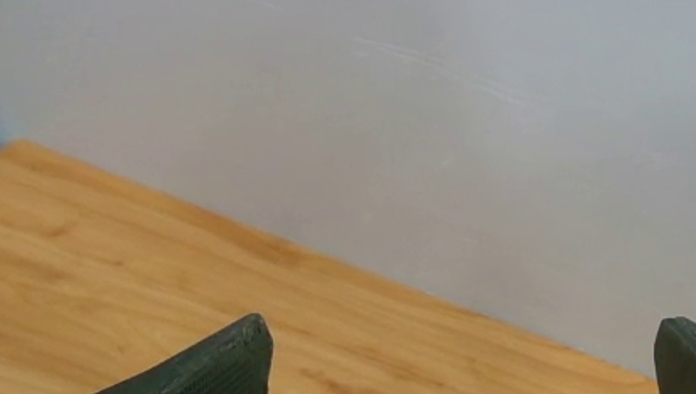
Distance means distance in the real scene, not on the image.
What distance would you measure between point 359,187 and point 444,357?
0.171 meters

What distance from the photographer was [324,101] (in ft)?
1.999

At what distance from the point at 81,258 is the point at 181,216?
0.313ft

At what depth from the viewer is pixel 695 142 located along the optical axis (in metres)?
0.521

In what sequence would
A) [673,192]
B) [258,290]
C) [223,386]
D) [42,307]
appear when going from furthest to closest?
[258,290] > [42,307] > [673,192] > [223,386]

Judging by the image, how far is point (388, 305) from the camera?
68.1cm

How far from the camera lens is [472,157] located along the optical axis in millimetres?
595

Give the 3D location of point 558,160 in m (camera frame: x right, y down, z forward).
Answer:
(0.169, -0.029, 0.570)

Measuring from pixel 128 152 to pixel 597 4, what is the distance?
0.442 metres

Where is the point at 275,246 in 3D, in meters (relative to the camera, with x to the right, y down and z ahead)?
(-0.065, 0.048, 0.706)

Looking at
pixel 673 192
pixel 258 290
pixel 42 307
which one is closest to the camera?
pixel 673 192

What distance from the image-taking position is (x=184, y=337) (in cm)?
61.8

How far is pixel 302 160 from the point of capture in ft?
2.147

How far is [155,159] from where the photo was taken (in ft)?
2.322

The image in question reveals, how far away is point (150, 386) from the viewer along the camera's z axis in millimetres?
106

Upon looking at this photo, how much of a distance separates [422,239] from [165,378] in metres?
0.563

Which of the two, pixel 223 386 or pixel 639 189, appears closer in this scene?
pixel 223 386

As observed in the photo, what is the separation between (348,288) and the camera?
0.686 metres

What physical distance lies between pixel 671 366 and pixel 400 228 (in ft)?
1.747

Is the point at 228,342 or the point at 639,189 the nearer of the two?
the point at 228,342

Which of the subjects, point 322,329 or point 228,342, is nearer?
point 228,342

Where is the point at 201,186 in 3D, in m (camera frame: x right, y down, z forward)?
(-0.132, -0.009, 0.710)

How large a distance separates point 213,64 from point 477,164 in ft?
0.755
